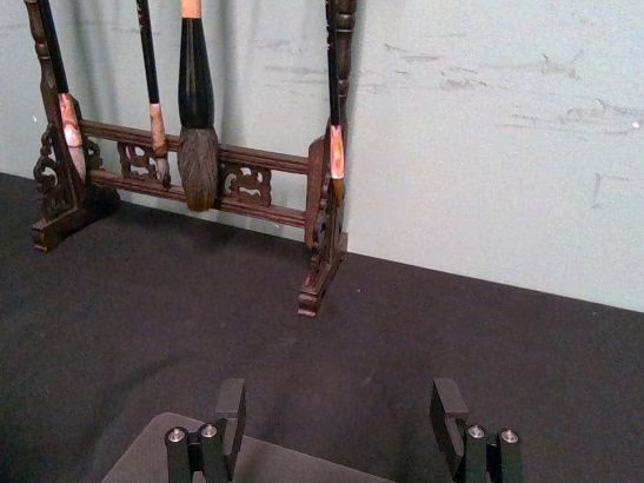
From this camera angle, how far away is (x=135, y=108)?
0.444 meters

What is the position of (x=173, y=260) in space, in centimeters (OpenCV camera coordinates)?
(-13.0, 1.7, 40.6)

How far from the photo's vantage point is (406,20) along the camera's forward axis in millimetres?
324

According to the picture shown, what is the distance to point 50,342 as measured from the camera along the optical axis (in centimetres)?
31.7

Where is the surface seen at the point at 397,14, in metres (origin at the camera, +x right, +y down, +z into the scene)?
(0.053, -0.158, 0.324)

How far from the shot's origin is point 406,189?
0.383 metres

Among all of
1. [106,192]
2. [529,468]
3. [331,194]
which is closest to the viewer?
[529,468]

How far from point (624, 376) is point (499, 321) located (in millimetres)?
86

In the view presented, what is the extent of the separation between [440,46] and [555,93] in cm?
8.4

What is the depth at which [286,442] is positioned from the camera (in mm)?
260

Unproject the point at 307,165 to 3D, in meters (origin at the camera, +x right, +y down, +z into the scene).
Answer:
(-0.010, -0.056, 0.343)

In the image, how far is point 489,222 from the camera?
14.73 inches

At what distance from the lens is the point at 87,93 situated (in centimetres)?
45.2

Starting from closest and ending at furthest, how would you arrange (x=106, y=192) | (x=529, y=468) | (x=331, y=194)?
(x=529, y=468)
(x=331, y=194)
(x=106, y=192)

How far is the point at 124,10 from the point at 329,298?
30.3cm

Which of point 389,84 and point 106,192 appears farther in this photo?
point 106,192

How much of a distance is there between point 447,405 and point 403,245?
26.5cm

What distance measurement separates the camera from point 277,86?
1.247ft

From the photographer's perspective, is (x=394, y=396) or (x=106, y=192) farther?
(x=106, y=192)

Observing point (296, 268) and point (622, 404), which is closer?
point (622, 404)

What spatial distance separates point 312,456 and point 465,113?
255 millimetres

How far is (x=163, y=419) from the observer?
26.9 cm

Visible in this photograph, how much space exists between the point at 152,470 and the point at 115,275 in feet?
0.626
